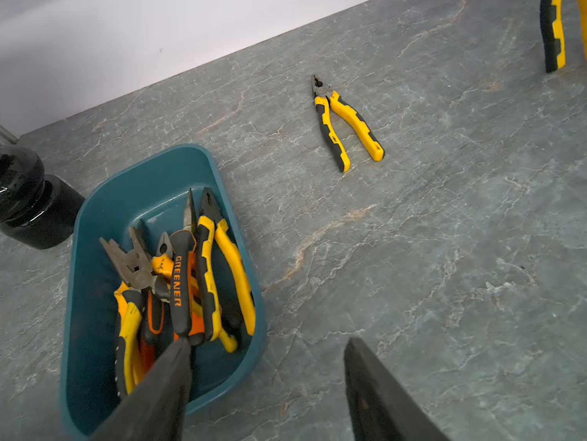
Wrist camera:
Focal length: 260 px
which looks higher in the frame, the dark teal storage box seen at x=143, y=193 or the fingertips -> the dark teal storage box seen at x=143, y=193
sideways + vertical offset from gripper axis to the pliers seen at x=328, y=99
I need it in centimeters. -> 9.4 right, 4.6 up
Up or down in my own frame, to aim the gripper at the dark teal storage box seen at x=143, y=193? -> down
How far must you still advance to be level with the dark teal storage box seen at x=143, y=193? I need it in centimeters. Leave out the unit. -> 24.3
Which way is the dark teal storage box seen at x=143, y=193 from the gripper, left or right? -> left
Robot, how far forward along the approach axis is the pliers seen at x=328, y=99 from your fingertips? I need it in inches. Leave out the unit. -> 12.8
